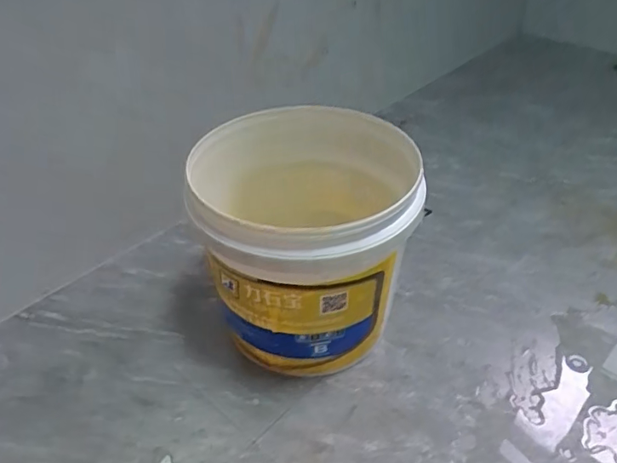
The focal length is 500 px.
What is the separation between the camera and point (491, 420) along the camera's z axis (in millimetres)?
569

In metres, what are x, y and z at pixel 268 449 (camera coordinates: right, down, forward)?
(-0.044, 0.239, 0.545)

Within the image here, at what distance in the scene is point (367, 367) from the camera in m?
0.63

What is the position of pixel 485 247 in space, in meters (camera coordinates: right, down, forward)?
(0.278, 0.025, 0.784)

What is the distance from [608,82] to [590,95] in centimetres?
10.2

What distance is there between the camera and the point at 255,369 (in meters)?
0.62

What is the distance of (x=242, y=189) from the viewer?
67.5cm

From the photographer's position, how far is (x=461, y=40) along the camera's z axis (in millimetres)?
1333

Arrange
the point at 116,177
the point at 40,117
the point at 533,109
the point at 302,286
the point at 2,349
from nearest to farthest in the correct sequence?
the point at 302,286 → the point at 2,349 → the point at 40,117 → the point at 116,177 → the point at 533,109

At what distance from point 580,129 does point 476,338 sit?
644mm

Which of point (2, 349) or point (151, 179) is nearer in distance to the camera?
point (2, 349)

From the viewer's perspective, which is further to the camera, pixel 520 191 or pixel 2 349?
pixel 520 191

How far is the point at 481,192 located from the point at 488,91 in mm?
451

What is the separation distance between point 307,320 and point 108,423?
264 mm

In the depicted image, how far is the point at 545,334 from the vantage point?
658 mm

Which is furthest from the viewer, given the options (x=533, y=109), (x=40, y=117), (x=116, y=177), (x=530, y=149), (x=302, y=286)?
(x=533, y=109)

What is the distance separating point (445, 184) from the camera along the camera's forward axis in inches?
35.80

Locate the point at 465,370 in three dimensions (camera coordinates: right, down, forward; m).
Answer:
(0.195, 0.173, 0.619)

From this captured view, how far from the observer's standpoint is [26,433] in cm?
56.0

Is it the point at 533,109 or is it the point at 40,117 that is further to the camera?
the point at 533,109

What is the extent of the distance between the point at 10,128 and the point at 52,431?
17.77 inches

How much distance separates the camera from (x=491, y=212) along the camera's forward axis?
0.84 m

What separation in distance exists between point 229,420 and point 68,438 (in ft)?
0.58
